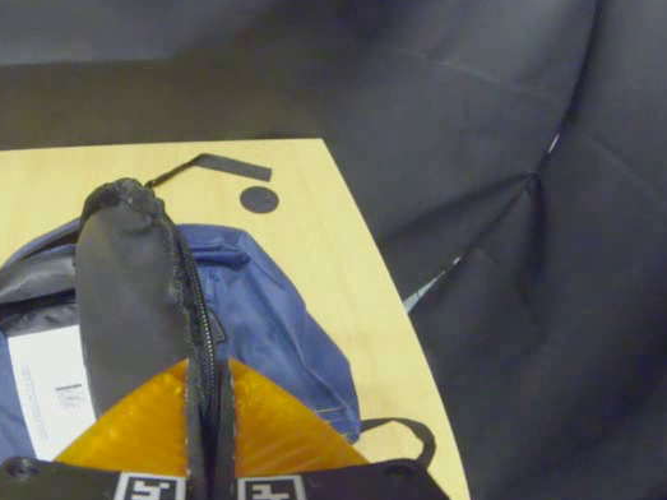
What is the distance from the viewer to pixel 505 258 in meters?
0.826

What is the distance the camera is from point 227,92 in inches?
22.04

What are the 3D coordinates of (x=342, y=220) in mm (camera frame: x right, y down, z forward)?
(14, -49, 603)

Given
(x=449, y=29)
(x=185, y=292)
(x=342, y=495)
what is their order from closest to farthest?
(x=342, y=495) → (x=185, y=292) → (x=449, y=29)

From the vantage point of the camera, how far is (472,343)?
906mm

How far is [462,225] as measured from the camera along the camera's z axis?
2.758ft

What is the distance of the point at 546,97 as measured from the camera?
0.635 metres

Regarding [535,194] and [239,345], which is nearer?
[239,345]

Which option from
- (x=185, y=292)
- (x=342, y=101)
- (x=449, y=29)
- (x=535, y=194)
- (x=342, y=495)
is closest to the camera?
(x=342, y=495)

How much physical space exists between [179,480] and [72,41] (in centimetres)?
58.6

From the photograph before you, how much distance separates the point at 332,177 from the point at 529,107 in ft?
1.269

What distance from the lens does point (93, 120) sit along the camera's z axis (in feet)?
1.763

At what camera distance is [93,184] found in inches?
21.24

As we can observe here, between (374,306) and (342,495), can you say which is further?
(374,306)

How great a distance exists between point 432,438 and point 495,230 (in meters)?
0.565

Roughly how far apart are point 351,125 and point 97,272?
1.779ft

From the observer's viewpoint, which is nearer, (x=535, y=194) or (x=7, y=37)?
(x=7, y=37)

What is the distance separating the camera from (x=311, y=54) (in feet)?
1.736

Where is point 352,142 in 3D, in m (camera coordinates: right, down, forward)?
(0.038, -0.197, 0.670)

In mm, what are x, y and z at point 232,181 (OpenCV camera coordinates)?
(-147, -116, 605)

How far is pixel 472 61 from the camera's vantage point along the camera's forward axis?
0.569 metres

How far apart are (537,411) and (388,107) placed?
70.8cm

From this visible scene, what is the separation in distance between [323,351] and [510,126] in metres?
0.546
